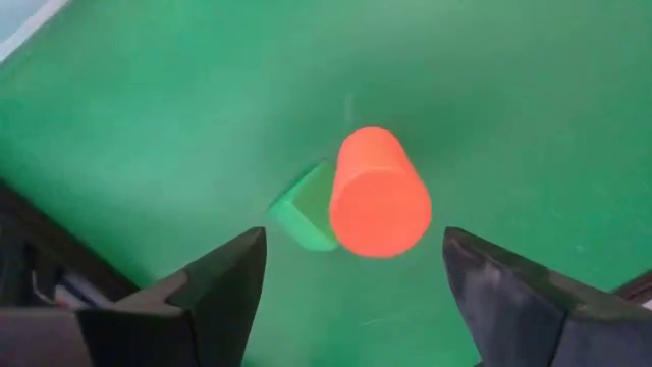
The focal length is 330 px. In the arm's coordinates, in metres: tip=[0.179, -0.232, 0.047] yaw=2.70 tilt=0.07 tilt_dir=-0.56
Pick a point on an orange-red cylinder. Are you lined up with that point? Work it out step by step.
Orange-red cylinder: at (379, 192)
Going straight down, the gripper lands at: (359, 243)
Error right in the image ≈ 0.005 m
Error up in the image ≈ 0.019 m
Image right, in the arm's axes = (cos(yaw), sin(yaw)) = (cos(2.70), sin(2.70)) = (-0.904, 0.427)
Image up, in the arm's axes = (-sin(yaw), cos(yaw)) = (-0.427, -0.904)
Move = error right × image right + error up × image up = 0.005 × (-0.904, 0.427) + 0.019 × (-0.427, -0.904) = (-0.013, -0.015) m
New position = tip + move = (0.179, -0.232) + (-0.013, -0.015) = (0.166, -0.247) m
Length of the move = √((-0.013)² + (-0.015)²) = 0.01985 m
Lined up (within 0.02 m)? 0.01985 < 0.02, so yes
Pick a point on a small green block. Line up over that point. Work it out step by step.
Small green block: at (304, 208)
Going straight down, the gripper lands at: (359, 243)
Error right in the image ≈ -0.025 m
Error up in the image ≈ -0.010 m, after correcting for the viewing angle (in raw pixels, the point is above the landing spot)
Image right, in the arm's axes = (cos(yaw), sin(yaw)) = (cos(2.70), sin(2.70)) = (-0.904, 0.427)
Image up, in the arm's axes = (-sin(yaw), cos(yaw)) = (-0.427, -0.904)
Move = error right × image right + error up × image up = -0.025 × (-0.904, 0.427) + (-0.010) × (-0.427, -0.904) = (0.027, -0.002) m
New position = tip + move = (0.179, -0.232) + (0.027, -0.002) = (0.206, -0.234) m
Length of the move = √(0.027² + (-0.002)²) = 0.027 m
Lined up before the move (within 0.02 m)? 0.027 ≥ 0.02, so no
